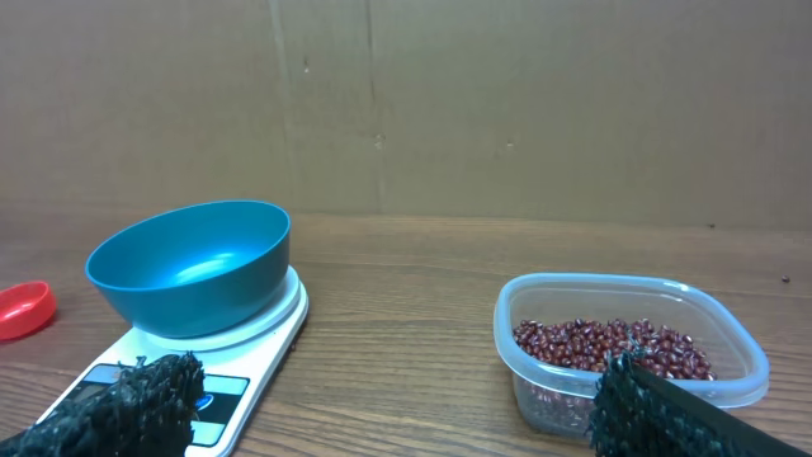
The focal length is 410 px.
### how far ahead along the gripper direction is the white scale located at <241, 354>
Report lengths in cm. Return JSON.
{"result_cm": 19.4}

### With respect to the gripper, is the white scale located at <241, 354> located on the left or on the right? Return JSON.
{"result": "left"}

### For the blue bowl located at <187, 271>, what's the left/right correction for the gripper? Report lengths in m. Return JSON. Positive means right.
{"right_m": -0.225}

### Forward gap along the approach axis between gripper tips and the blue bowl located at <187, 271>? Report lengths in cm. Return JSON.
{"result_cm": 29.5}

